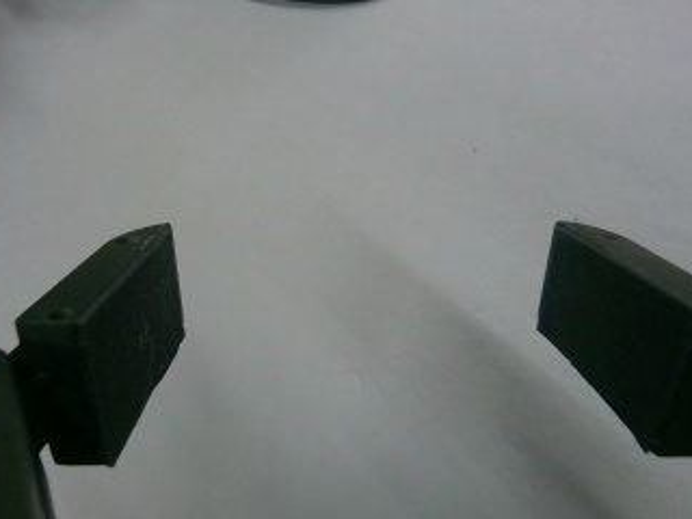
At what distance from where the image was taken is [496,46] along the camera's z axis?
18.8cm

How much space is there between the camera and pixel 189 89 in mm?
223

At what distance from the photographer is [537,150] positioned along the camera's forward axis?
161 mm

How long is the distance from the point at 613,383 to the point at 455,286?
0.211 feet

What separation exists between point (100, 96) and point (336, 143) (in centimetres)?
14.2

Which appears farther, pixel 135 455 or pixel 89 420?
pixel 135 455

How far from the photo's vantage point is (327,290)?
15.6 cm

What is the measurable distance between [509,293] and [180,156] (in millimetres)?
147

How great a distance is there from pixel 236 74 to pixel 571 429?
196 millimetres

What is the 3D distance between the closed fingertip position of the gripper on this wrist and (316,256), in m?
0.053

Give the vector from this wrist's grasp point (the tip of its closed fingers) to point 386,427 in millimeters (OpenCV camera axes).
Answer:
(7, 40, 18)

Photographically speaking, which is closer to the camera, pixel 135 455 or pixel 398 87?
pixel 135 455

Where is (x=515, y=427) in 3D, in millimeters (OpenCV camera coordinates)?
(44, 43, 123)

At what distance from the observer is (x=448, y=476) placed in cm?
12.2

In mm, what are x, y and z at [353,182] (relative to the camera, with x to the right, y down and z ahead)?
(3, -28, 174)

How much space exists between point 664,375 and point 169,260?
0.090 metres

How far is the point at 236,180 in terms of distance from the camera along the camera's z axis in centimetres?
18.8

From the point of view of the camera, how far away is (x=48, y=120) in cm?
24.2

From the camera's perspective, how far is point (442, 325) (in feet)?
0.462

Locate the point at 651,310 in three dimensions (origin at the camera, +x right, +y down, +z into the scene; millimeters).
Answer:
(48, 8, 75)

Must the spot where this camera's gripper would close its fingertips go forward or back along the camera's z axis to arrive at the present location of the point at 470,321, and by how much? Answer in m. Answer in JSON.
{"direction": "forward", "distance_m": 0.027}

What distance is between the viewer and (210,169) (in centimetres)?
19.5

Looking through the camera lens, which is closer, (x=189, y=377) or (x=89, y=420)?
(x=89, y=420)

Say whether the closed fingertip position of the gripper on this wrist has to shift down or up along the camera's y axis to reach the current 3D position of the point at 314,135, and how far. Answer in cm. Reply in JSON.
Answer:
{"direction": "up", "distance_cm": 5.7}

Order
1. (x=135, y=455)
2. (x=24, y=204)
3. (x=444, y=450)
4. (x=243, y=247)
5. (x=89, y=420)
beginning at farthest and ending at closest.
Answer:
(x=24, y=204), (x=243, y=247), (x=135, y=455), (x=444, y=450), (x=89, y=420)

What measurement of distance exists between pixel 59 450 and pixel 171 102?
188mm

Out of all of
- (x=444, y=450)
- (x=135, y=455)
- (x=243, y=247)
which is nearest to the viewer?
(x=444, y=450)
